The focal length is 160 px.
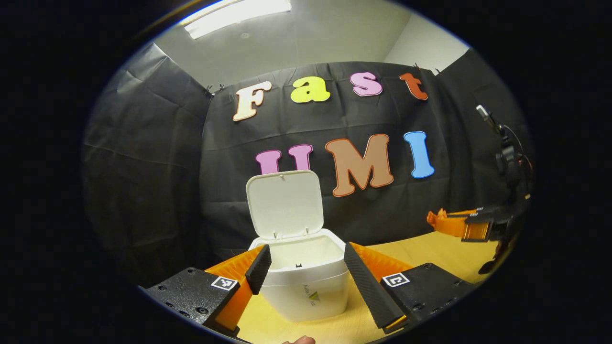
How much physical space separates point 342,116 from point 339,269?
2.467 ft

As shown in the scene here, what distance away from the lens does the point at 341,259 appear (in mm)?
210

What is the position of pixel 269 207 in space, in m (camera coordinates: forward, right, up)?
(0.362, -0.091, -0.096)

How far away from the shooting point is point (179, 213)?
53.7cm

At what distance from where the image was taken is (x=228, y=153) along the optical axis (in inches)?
31.91

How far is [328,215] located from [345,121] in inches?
21.71

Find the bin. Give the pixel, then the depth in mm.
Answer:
(306, 272), 199 mm

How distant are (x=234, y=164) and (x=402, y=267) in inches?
35.04

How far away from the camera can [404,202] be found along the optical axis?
64.6cm

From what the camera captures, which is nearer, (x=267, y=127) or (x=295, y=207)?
(x=295, y=207)

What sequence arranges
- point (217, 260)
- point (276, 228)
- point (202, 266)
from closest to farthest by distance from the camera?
point (276, 228) < point (202, 266) < point (217, 260)

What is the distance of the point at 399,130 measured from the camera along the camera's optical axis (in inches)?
25.35

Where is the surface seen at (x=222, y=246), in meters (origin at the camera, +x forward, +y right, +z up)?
(0.759, -0.536, -0.537)

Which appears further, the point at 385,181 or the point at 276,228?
the point at 385,181

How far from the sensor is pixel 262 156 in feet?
2.56

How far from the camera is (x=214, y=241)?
0.75 m

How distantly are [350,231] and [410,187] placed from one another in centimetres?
40.8

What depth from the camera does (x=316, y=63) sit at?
0.77 meters
